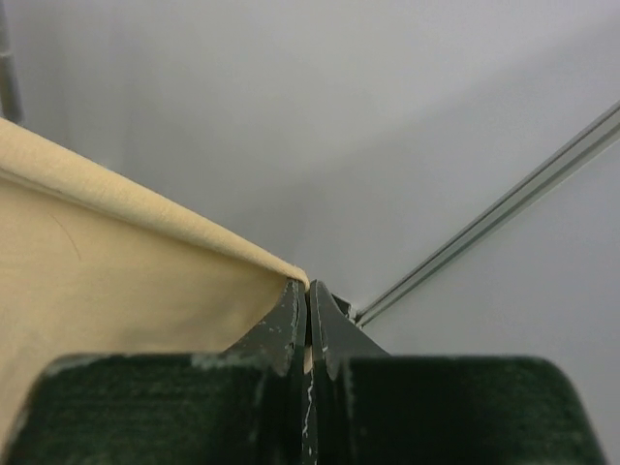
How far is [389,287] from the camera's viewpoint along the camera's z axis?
2.842 ft

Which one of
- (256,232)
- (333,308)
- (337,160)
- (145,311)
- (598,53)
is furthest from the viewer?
(256,232)

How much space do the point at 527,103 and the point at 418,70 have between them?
158 millimetres

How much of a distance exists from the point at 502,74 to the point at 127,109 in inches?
23.87

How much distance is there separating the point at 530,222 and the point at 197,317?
1.926 feet

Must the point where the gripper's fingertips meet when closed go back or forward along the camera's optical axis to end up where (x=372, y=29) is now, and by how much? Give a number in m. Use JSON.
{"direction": "forward", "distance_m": 0.348}

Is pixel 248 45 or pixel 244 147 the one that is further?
pixel 244 147

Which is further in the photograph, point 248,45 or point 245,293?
point 248,45

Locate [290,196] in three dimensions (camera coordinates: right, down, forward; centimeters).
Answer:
(-4.6, -7.8, 73.4)

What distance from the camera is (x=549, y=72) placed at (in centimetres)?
49.1

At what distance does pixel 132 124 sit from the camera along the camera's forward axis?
2.261ft

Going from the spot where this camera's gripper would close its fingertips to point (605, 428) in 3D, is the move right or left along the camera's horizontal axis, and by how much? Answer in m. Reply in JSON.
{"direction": "right", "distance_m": 0.307}

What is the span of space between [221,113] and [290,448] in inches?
24.96

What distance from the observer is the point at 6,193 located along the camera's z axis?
4.87 inches

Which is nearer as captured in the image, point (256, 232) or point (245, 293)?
point (245, 293)

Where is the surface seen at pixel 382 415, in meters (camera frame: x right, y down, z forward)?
(0.006, 0.015, 0.031)

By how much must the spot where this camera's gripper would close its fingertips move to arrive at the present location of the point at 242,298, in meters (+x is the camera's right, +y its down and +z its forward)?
(-0.027, 0.006, 0.004)

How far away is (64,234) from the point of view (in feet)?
0.436

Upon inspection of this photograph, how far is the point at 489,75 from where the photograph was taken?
0.507 meters

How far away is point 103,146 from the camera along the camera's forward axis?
743 millimetres

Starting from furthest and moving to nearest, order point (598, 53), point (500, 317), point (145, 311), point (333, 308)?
point (500, 317) → point (598, 53) → point (145, 311) → point (333, 308)

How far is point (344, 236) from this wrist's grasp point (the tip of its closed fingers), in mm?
637

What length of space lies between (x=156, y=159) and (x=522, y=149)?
64.6 cm

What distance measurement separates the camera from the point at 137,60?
0.594 m

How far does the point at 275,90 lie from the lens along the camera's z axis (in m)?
0.583

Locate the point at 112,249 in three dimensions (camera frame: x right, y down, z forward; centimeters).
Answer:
(-7.4, 0.5, 13.8)

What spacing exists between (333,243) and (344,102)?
0.317 meters
